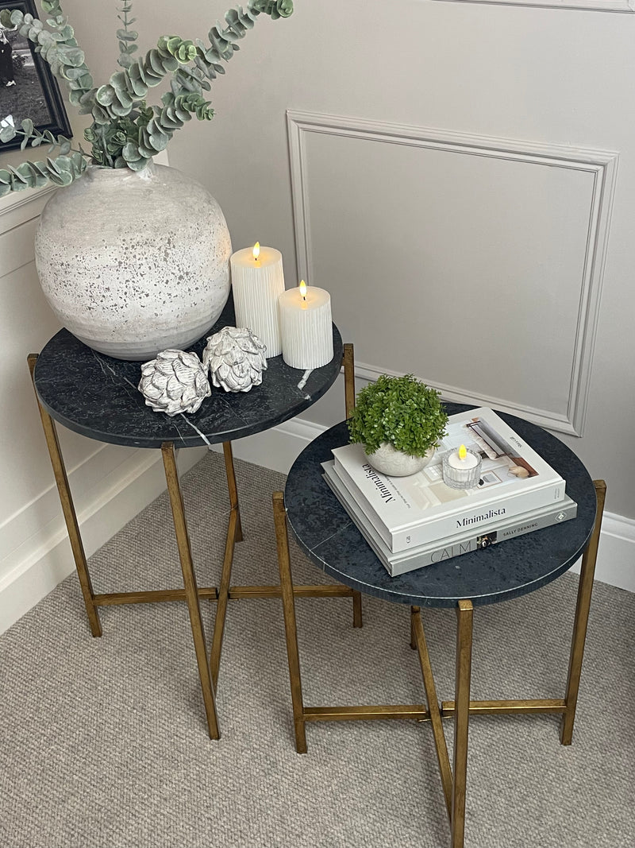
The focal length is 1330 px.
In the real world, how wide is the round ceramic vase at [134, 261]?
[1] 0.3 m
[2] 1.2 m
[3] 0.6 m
[1] 0.3 m

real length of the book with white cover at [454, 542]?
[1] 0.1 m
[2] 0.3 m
[2] 0.3 m

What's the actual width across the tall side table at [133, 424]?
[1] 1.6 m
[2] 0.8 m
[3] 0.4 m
[3] 0.4 m

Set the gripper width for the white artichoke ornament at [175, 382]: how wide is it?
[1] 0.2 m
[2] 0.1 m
[2] 0.1 m

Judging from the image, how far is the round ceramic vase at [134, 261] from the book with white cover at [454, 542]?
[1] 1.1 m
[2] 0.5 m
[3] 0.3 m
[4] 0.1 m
[2] 0.5 m

